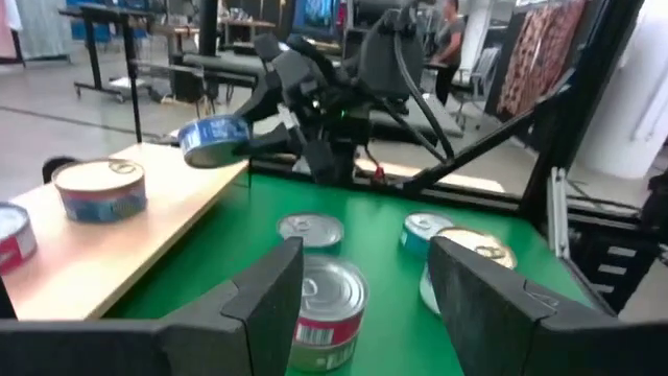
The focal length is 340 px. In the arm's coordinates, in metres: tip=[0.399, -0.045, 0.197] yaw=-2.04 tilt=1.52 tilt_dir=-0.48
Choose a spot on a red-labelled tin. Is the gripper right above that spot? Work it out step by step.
Red-labelled tin: at (329, 298)
Spot straight below the gripper: below the picture
Gap right in the picture ≈ 0.005 m
Gap up in the picture ≈ 0.134 m
Picture right, in the arm's axes = (cos(yaw), sin(yaw)) = (cos(-2.04), sin(-2.04)) = (-0.452, -0.892)
Picture up, in the arm's axes = (-sin(yaw), cos(yaw)) = (0.892, -0.452)
Move = gap right × picture right + gap up × picture up = 0.005 × (-0.452, -0.892) + 0.134 × (0.892, -0.452) = (0.117, -0.065) m
New position = tip + move = (0.399, -0.045) + (0.117, -0.065) = (0.516, -0.110) m
Length of the move = √(0.117² + (-0.065)²) = 0.134 m
Lined up (within 0.02 m)? 0.134 ≥ 0.02, so no
